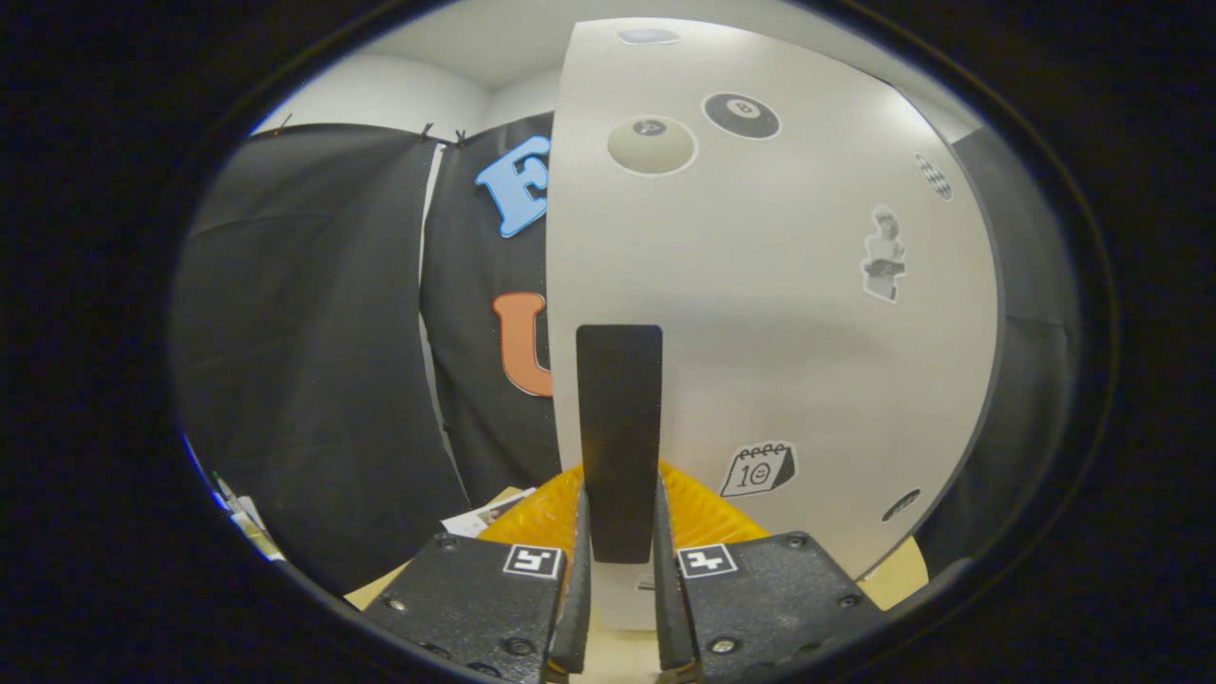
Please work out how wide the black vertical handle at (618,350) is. 0.031 m
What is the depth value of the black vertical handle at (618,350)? 0.115 m
